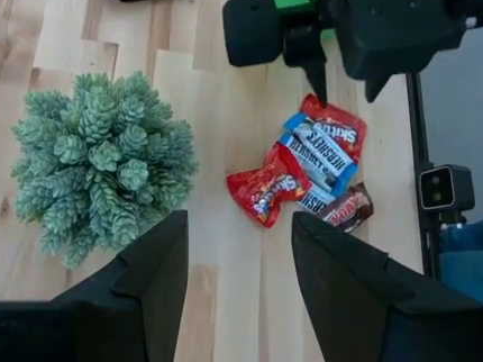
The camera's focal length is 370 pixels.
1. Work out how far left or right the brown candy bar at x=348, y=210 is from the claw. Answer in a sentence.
The side offset from the fingertips to the brown candy bar at x=348, y=210 works out to 13.6 cm to the right.
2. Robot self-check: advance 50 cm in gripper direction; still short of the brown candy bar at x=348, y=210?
No.
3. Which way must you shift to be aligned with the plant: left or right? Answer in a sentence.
Horizontally, the plant is offset from the gripper to the left.
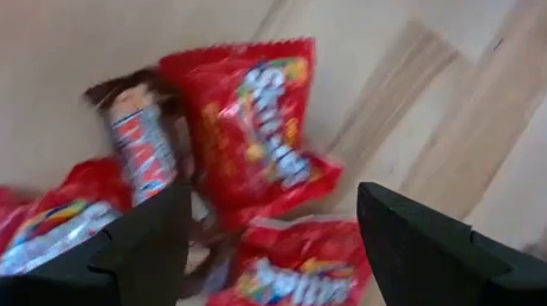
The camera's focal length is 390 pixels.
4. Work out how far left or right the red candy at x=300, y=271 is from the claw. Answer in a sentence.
The side offset from the fingertips to the red candy at x=300, y=271 works out to 1.5 cm to the right.
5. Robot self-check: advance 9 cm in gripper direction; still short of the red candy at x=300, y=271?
No.
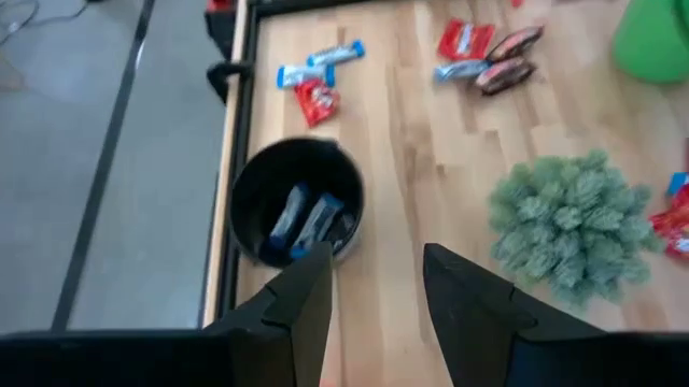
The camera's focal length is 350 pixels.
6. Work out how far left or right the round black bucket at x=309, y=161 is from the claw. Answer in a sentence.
The side offset from the fingertips to the round black bucket works out to 5.7 cm to the left.
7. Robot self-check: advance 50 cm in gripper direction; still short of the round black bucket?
No.
